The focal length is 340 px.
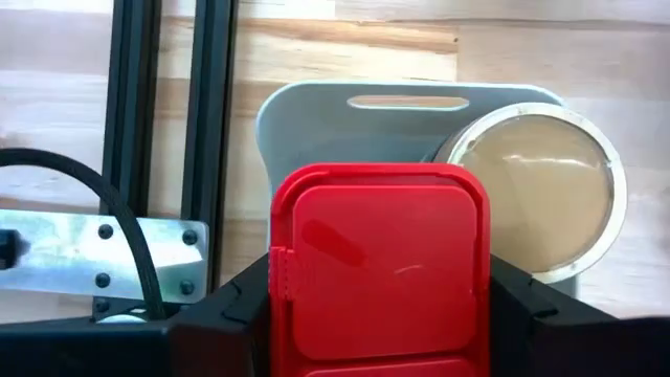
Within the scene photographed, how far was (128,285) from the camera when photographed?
20.8cm

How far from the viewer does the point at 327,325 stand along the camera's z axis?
0.220 feet

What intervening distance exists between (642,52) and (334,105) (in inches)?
8.26

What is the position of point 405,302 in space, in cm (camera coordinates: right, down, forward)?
(1.4, 2.2, 6.8)

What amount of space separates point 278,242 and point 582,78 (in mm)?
243

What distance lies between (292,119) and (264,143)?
0.063 feet

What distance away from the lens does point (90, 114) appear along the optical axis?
24.0cm

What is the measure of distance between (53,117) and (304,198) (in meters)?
0.270

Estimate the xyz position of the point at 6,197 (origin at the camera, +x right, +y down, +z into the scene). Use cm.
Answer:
(-23.9, 0.4, 24.3)

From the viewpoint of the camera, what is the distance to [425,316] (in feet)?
0.225

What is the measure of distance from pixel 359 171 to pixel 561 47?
0.226 meters

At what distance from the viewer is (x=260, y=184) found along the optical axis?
232 millimetres

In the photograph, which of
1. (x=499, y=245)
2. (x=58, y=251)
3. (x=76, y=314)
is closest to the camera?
(x=499, y=245)

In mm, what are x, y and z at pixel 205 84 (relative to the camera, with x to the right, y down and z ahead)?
(-84, -68, 215)

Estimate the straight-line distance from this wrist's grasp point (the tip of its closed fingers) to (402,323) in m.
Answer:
0.042

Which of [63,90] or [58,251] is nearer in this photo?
[58,251]

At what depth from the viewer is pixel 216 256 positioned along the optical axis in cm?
22.4

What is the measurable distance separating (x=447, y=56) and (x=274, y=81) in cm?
11.7

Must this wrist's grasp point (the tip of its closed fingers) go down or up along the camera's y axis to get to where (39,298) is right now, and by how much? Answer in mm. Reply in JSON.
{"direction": "down", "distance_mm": 57}

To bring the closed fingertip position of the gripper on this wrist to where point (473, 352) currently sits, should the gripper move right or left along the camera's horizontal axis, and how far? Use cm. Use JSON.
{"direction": "right", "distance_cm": 1.8}

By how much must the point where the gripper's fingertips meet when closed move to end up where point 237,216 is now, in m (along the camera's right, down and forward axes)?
(-0.079, -0.002, 0.123)

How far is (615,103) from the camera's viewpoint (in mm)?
217

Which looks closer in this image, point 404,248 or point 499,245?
point 404,248

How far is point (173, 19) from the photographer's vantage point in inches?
9.31

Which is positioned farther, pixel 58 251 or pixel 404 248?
pixel 58 251

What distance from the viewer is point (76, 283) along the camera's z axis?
21.1 centimetres

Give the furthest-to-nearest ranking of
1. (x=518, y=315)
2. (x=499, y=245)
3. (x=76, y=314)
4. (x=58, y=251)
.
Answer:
1. (x=76, y=314)
2. (x=58, y=251)
3. (x=499, y=245)
4. (x=518, y=315)
